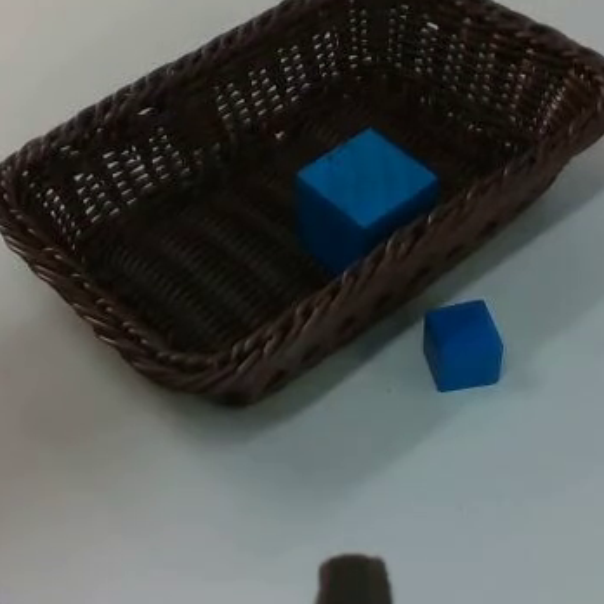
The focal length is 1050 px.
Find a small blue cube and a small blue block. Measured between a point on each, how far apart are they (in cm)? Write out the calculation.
Small blue cube: pixel (363, 190), depth ≈ 50.1 cm
Small blue block: pixel (464, 347), depth ≈ 48.2 cm
Offset in the image plane ≈ 8.7 cm
Depth offset = 50.1 - 48.2 = 1.9 cm
Total distance = sqrt(offset in the image plane^2 + depth offset^2) = sqrt(8.7^2 + 1.9^2) = 8.9 cm
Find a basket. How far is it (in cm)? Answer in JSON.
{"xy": [151, 209], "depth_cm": 57.9}
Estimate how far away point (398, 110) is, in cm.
63.0
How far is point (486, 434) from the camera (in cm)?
48.2
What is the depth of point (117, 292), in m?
0.545
